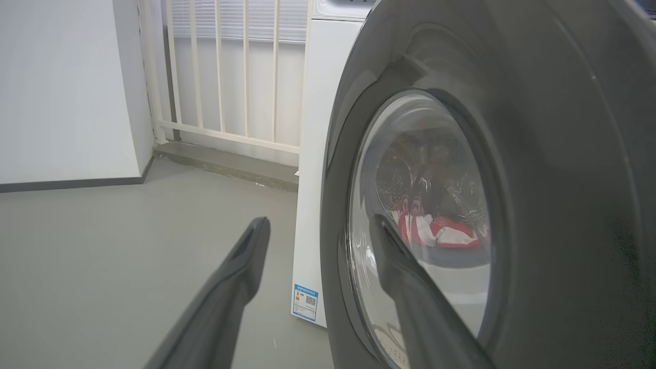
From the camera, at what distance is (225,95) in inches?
56.46

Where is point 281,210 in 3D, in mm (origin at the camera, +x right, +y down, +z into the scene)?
(-230, 64, 1235)

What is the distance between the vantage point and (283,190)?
56.31 inches

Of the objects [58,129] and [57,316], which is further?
[58,129]

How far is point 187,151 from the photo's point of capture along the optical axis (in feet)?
5.16

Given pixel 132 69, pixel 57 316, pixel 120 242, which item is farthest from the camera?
pixel 132 69

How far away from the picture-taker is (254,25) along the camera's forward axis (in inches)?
48.81

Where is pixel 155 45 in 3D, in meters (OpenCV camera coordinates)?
(-1.003, -0.880, 1.392)

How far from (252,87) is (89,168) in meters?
0.95

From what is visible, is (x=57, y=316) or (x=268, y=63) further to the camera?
(x=268, y=63)

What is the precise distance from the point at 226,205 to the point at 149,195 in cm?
41.1

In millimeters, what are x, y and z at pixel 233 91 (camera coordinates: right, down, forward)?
(-543, -605, 1415)

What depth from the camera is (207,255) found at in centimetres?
90.2

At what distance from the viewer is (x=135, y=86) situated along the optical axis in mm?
1284

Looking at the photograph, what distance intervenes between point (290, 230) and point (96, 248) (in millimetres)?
714

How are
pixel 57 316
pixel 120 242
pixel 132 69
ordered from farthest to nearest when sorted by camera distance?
pixel 132 69
pixel 120 242
pixel 57 316

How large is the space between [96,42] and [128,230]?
88.1cm

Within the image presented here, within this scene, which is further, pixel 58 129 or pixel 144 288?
pixel 58 129

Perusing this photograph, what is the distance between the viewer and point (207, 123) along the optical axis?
60.43 inches

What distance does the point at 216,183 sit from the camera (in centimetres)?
143.9

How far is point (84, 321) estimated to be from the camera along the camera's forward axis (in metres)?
0.62

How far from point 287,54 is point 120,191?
112.1 cm

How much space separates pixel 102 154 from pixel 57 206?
1.053ft
